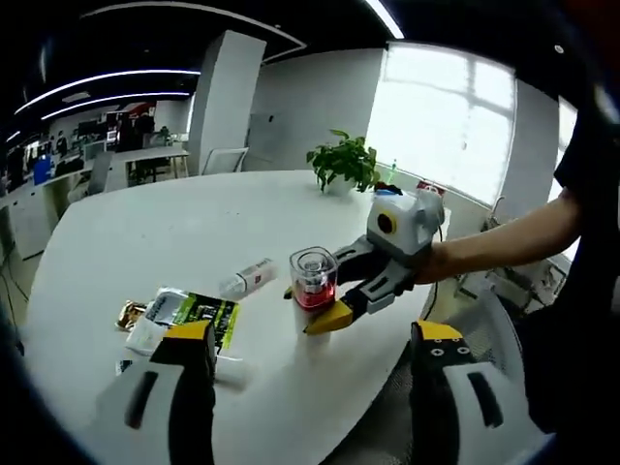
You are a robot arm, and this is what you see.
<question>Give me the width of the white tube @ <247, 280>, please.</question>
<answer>Just about 4.3 cm.</answer>
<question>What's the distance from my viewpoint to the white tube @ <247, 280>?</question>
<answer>Roughly 34.3 cm.</answer>
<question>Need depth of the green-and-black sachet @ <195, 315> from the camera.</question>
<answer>I'd say 26.6 cm.</answer>
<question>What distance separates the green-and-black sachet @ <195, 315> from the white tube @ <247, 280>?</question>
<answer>My estimate is 11.5 cm.</answer>
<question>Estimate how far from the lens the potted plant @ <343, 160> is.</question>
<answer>It's 93.5 cm away.</answer>
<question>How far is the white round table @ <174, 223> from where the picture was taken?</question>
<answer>Estimated at 50.8 cm.</answer>
